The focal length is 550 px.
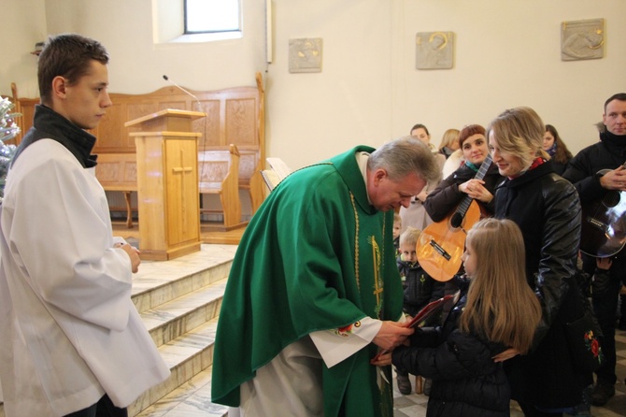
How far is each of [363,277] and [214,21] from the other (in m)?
7.88

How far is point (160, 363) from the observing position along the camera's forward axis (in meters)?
1.77

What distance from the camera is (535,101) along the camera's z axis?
713 cm

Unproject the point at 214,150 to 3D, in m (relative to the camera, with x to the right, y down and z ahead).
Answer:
(-1.44, -0.84, 7.98)

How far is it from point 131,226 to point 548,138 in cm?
544

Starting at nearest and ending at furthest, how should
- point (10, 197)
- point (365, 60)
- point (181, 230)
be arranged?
point (10, 197), point (181, 230), point (365, 60)

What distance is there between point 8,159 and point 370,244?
9.08 ft

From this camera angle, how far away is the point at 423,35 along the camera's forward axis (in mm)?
7492

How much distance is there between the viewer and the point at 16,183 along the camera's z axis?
1.49 m

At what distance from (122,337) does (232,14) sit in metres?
7.93

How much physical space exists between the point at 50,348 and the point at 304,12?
7254 mm

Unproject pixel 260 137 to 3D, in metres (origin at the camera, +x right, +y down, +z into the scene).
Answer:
(-0.78, -1.05, 8.12)

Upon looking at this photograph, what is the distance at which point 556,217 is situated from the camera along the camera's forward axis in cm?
219

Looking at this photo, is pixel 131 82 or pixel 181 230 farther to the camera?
pixel 131 82

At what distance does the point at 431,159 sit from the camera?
180cm

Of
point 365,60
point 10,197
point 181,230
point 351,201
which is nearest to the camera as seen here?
point 10,197

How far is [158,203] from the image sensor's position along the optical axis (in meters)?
4.95

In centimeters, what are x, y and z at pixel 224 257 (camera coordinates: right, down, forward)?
(-88, 49, 547)

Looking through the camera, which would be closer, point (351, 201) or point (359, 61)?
point (351, 201)

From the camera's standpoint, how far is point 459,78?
7.42 m

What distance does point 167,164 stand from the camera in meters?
4.98

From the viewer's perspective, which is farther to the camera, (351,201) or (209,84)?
(209,84)

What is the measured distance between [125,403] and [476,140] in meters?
2.49
